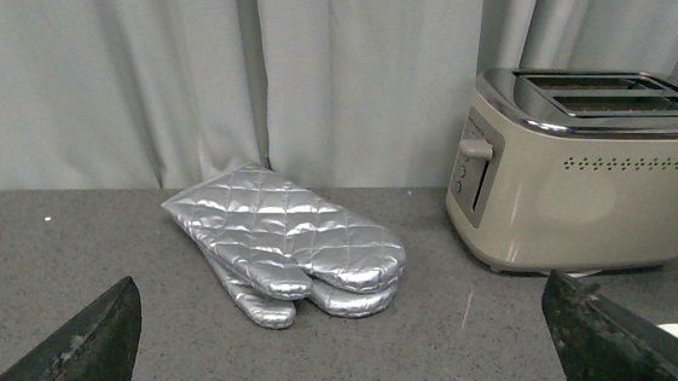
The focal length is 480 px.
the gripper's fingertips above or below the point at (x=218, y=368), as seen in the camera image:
above
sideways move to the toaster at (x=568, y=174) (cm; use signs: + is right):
25.2
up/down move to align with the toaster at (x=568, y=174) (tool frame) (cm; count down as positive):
13.9
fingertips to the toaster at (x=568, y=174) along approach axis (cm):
32.3
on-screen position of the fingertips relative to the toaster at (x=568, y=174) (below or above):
below
